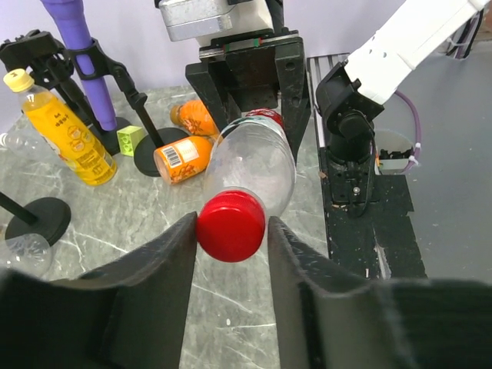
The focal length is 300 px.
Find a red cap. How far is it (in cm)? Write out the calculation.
Pixel: (231, 225)
Endpoints: (230, 190), (230, 262)
Apparent size = 262 - 190 = 72 px
Physical size ≈ 3.4 cm
Distance from the camera = focal length * physical size / apparent size = 300 * 3.4 / 72 = 14.2 cm
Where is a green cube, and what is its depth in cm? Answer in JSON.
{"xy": [131, 139], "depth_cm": 57.4}
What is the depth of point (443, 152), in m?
0.477
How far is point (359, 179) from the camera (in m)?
0.458
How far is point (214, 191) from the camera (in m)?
0.174
